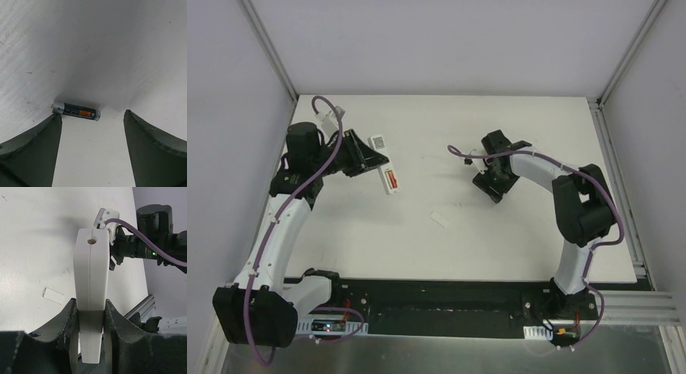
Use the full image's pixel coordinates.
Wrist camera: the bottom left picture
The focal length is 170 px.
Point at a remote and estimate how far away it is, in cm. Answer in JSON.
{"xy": [92, 272], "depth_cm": 9.3}
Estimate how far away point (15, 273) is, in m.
0.345
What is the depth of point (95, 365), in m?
0.522
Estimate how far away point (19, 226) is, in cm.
35.5
